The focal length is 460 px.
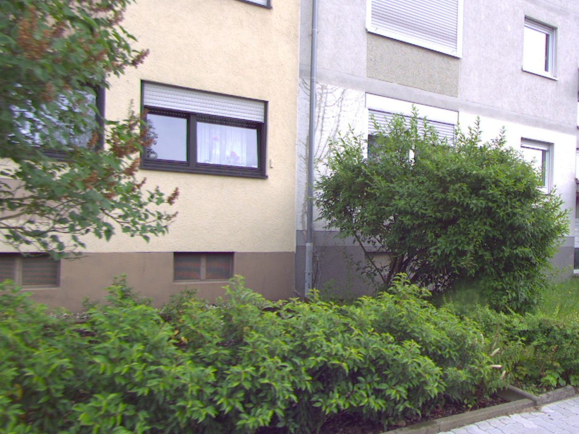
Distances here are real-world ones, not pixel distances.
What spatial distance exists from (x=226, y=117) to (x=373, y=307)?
13.3 feet

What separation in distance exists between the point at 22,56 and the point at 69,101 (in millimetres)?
829

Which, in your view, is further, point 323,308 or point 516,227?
point 323,308

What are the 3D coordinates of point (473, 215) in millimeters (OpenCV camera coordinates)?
(2097, -24, 5002)

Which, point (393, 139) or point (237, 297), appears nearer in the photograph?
point (393, 139)

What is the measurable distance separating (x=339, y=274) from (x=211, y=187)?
273cm

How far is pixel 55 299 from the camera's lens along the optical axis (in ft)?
21.8

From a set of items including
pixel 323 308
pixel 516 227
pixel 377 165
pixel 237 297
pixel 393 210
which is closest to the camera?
pixel 516 227

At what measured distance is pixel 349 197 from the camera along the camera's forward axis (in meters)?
6.43

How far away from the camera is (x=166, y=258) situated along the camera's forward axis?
719cm

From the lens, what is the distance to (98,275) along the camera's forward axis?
6776 mm

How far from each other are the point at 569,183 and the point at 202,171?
930cm

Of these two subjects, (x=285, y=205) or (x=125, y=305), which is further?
(x=285, y=205)

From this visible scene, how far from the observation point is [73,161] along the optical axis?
3.84m

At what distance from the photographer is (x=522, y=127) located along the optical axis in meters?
10.4

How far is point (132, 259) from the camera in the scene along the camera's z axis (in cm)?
694

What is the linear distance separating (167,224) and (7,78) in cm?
505

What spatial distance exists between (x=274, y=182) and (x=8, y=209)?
17.1 ft

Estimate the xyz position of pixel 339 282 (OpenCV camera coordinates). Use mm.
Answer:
(926, 1163, 8289)

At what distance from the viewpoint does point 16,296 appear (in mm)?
6444

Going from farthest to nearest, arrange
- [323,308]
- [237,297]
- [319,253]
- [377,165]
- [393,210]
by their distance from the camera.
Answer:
1. [319,253]
2. [237,297]
3. [323,308]
4. [377,165]
5. [393,210]

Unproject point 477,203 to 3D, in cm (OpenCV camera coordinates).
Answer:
(209, -14, 488)

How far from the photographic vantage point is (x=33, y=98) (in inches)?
94.6
